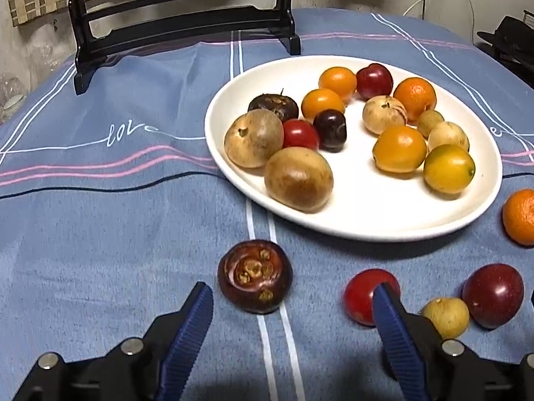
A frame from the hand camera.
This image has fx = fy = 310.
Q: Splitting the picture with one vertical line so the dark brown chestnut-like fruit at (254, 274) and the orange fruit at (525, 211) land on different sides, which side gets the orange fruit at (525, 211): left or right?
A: right
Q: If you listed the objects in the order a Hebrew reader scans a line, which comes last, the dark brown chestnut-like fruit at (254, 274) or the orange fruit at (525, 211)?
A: the dark brown chestnut-like fruit
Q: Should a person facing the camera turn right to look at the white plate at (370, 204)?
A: no
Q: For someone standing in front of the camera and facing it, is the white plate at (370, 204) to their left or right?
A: left
